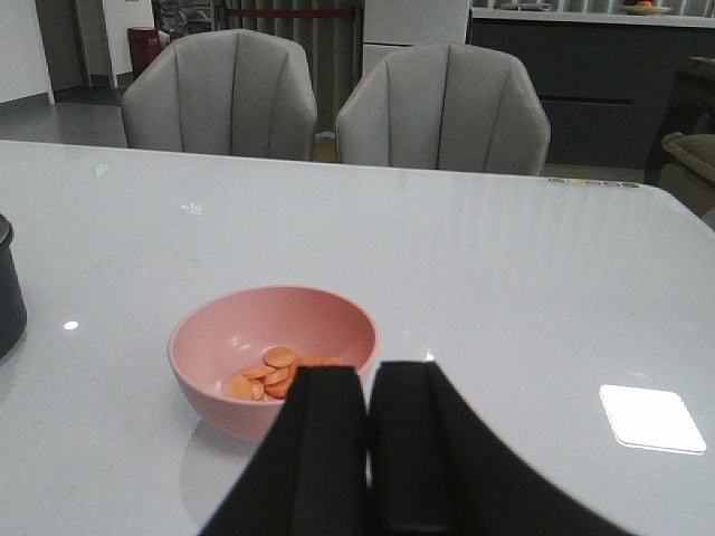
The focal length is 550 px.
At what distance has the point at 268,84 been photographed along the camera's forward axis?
4.397 ft

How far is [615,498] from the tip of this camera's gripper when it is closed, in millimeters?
281

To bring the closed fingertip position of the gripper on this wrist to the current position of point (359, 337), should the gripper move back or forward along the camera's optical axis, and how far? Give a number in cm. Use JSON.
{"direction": "forward", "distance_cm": 28.0}

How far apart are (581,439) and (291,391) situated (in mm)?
329

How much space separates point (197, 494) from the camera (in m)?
0.319

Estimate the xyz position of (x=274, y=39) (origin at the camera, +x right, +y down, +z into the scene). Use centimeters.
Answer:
(-20.0, -53.8, 138.1)

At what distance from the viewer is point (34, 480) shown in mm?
323

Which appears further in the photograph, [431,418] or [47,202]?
[47,202]

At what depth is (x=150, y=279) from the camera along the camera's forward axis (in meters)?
0.546

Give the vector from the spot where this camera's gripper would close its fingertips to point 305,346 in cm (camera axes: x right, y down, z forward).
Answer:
(-4.1, 3.9, 30.8)

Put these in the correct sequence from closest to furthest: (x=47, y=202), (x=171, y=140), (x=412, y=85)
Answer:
1. (x=47, y=202)
2. (x=412, y=85)
3. (x=171, y=140)

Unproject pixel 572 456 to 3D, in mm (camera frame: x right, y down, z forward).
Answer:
(140, 129, 356)

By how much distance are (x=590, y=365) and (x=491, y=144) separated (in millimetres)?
894

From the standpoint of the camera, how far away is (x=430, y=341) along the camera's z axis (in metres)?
0.466

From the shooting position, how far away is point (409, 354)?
448mm

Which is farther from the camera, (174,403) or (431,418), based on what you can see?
(174,403)

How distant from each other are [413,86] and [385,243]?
75.7 cm

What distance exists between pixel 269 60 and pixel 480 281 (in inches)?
38.70

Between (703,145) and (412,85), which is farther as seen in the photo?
(703,145)

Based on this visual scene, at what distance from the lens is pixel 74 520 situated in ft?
0.985

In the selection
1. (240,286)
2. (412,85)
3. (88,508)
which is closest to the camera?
(88,508)

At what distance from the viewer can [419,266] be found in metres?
0.595

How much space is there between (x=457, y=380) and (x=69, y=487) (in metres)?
0.266

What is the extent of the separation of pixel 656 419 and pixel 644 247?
0.324 m

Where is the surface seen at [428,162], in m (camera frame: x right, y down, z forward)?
(0.179, -0.224, 1.330)

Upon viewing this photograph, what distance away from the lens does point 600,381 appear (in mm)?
426

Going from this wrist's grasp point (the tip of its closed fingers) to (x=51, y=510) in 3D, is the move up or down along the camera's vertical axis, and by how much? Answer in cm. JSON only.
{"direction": "down", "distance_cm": 10.9}
